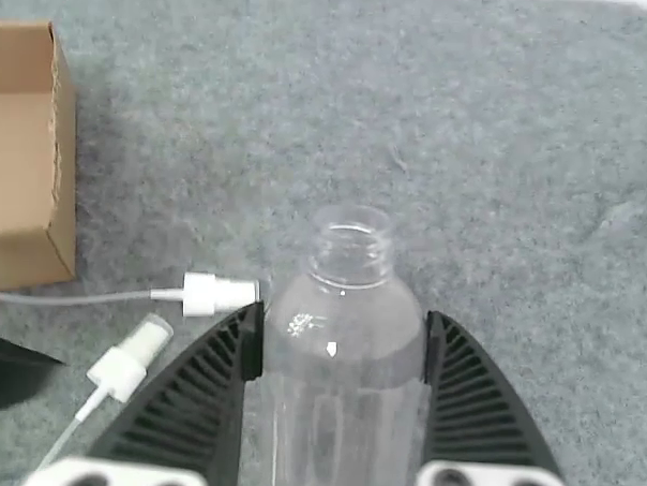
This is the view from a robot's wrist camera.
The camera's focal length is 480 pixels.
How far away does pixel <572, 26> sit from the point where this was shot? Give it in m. 0.493 m
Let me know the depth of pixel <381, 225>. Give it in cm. 32.4 cm
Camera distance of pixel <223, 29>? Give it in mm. 407 mm
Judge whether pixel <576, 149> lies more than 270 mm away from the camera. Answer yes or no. Yes
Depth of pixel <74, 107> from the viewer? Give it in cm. 33.7 cm
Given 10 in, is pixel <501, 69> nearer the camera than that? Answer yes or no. No
